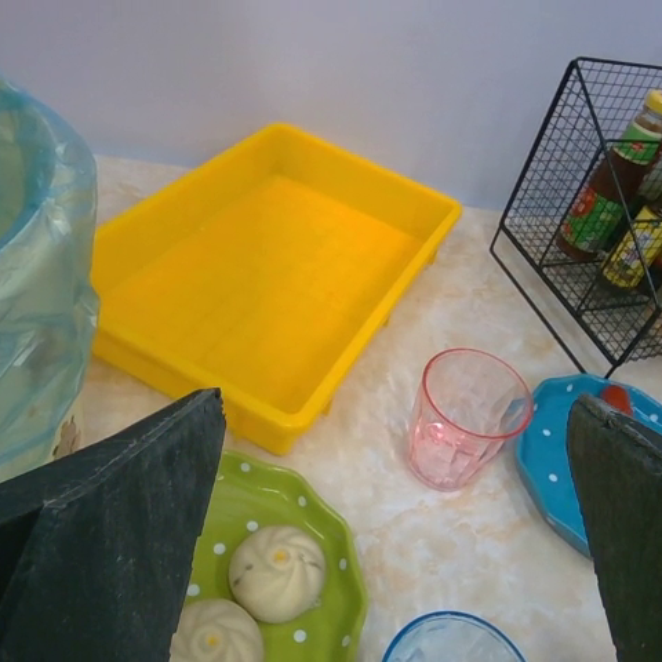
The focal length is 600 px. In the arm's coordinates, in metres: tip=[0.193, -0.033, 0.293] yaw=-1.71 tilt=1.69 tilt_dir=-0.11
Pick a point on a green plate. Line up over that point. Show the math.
Green plate: pixel (264, 497)
Spot straight below the gripper: below the picture
Error right in the picture ≈ -0.028 m
Error up in the picture ≈ 0.131 m
Picture right, in the arm's axes = (cos(yaw), sin(yaw)) = (cos(-1.71), sin(-1.71)) = (-0.139, -0.990)
Picture up, in the arm's axes = (-sin(yaw), cos(yaw)) = (0.990, -0.139)
Move = error right · picture right + error up · picture up = -0.028 · (-0.139, -0.990) + 0.131 · (0.990, -0.139) = (0.134, 0.010) m
New position = tip + move = (0.193, -0.033) + (0.134, 0.010) = (0.327, -0.023) m
Length of the move = √(0.134² + 0.010²) = 0.134 m
Lined up to begin with (within 0.02 m)? 0.134 ≥ 0.02, so no
